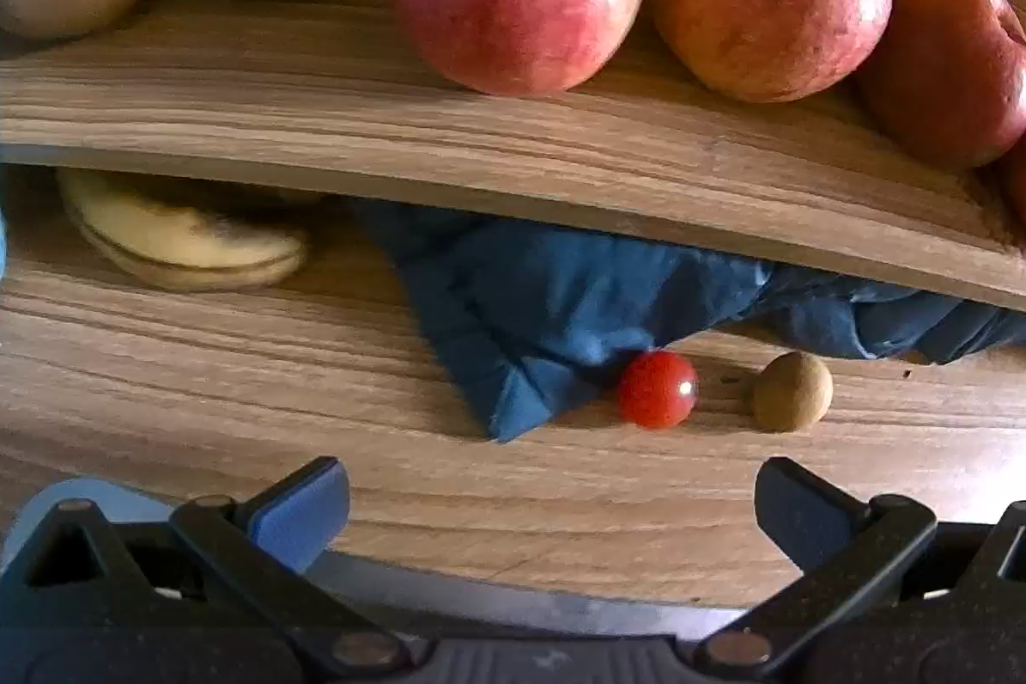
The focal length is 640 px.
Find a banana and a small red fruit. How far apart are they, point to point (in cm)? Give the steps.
Banana: pixel (181, 235), depth ~ 16.7 cm
Small red fruit: pixel (658, 389), depth ~ 18.9 cm
Offset across the image ~ 15.0 cm
Depth offset = 18.9 - 16.7 = 2.2 cm
Straight-line distance = sqrt(offset across the image**2 + depth offset**2) = sqrt(15.0**2 + 2.2**2) = 15.2 cm
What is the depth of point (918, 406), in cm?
22.6
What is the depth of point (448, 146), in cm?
15.0
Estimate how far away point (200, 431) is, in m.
0.173
